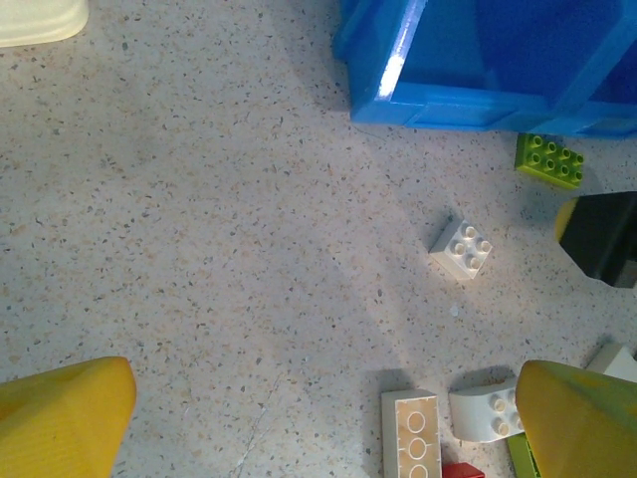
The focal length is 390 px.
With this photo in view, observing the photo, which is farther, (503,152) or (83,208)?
(503,152)

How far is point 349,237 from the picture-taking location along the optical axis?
0.898 feet

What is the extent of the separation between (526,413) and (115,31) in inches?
11.46

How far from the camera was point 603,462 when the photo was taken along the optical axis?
66 millimetres

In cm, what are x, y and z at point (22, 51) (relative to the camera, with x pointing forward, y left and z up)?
(22.5, 17.4, 11.0)

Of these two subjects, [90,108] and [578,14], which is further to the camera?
[578,14]

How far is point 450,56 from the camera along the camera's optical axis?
320 millimetres

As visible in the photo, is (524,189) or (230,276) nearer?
(230,276)

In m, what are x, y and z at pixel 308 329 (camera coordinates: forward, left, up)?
(0.255, 0.007, -0.060)

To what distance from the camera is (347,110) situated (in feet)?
0.943

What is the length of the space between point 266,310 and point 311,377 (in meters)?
0.053

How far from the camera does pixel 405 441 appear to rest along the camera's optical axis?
0.243 meters

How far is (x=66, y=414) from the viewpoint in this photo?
0.230 ft

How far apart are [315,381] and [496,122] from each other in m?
0.224

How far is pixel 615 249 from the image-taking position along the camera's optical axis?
24.5 cm

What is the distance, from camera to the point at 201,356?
23.3 centimetres

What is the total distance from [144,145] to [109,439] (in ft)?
0.642
